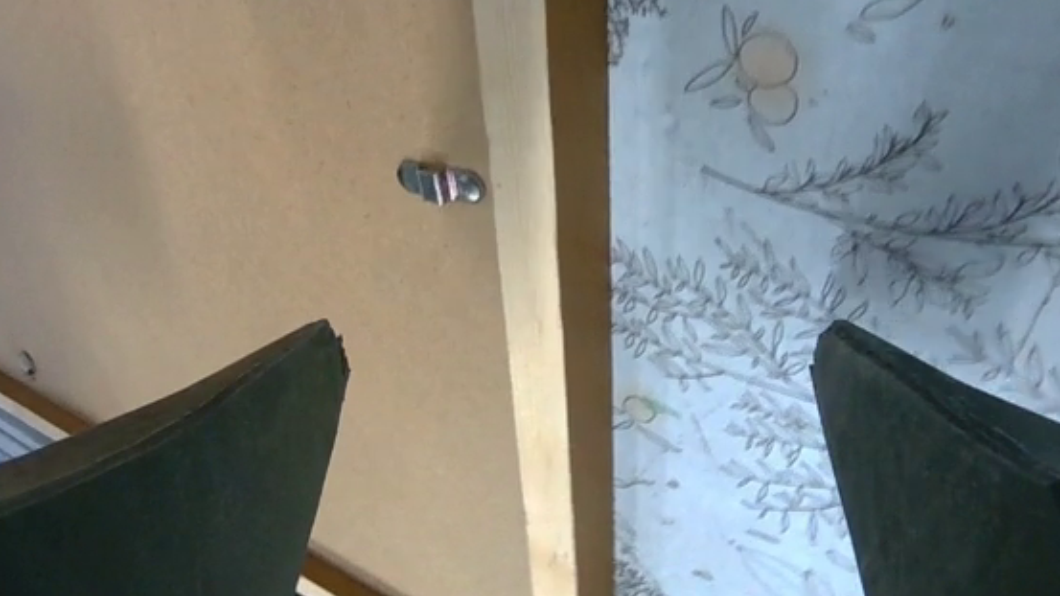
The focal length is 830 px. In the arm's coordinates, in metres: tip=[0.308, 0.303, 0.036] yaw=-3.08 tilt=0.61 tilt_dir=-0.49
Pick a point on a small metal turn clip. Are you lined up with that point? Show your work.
Small metal turn clip: pixel (437, 179)
Going straight down, the gripper lands at: (656, 254)
Offset right in the image ≈ -0.050 m
Offset up in the image ≈ 0.008 m
Image right, in the arm's axes = (cos(yaw), sin(yaw)) = (cos(-3.08), sin(-3.08)) = (-0.998, -0.062)
Image up, in the arm's axes = (-sin(yaw), cos(yaw)) = (0.062, -0.998)
Move = offset right × image right + offset up × image up = -0.050 × (-0.998, -0.062) + 0.008 × (0.062, -0.998) = (0.050, -0.005) m
Goal = tip + move = (0.308, 0.303) + (0.050, -0.005) = (0.358, 0.298) m
Length of the move = √(0.050² + (-0.005)²) = 0.050 m
Lined up (within 0.02 m)? 0.050 ≥ 0.02, so no
